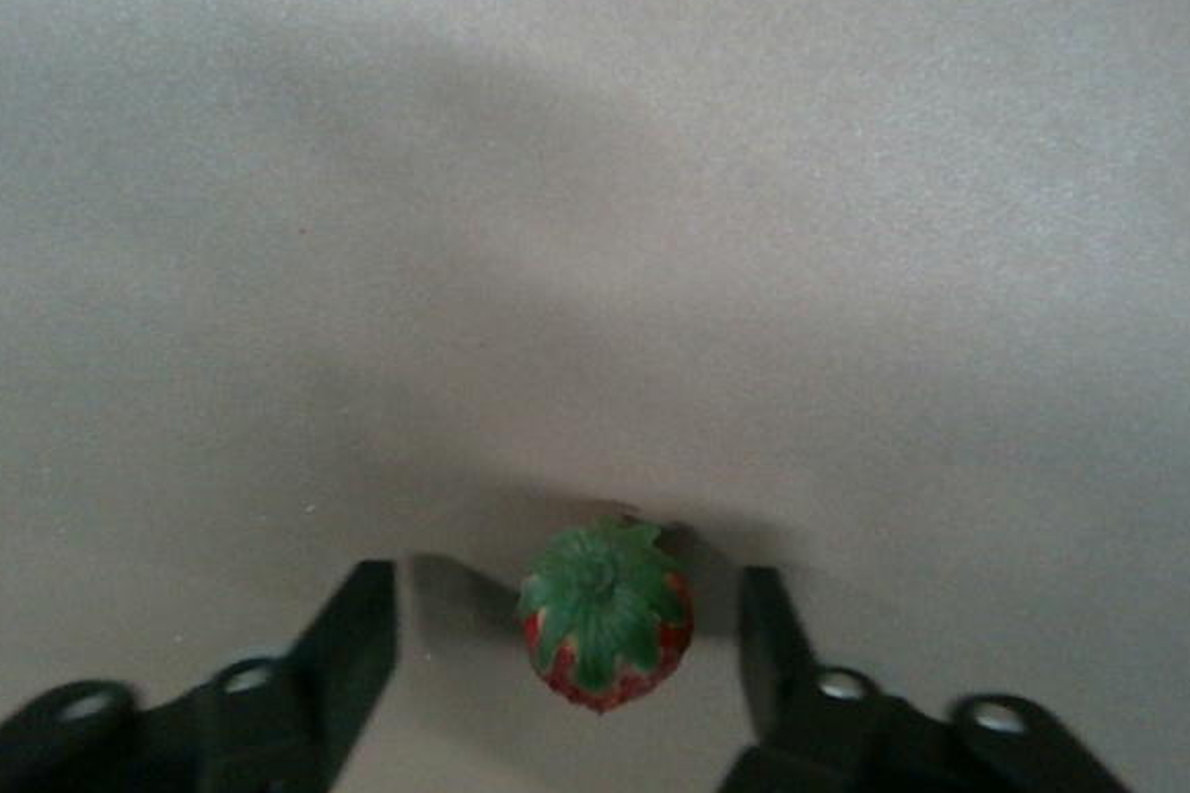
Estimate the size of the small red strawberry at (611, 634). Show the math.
Actual size ≈ 3.0 cm
Endpoints: (582, 527), (630, 700)
Size in pixels = √((630 - 582)² + (700 - 527)²) = 180 px
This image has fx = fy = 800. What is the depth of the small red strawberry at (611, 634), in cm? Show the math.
Distance from the camera = focal length · actual size / size in pixels = 800 · 3.0 / 180 = 13.3 cm
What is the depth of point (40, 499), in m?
0.16
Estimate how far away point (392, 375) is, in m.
0.15
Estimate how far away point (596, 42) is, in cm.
13.6
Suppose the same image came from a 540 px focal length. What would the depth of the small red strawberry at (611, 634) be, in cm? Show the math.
Distance from the camera = focal length · actual size / size in pixels = 540 · 3.0 / 180 = 9.0 cm
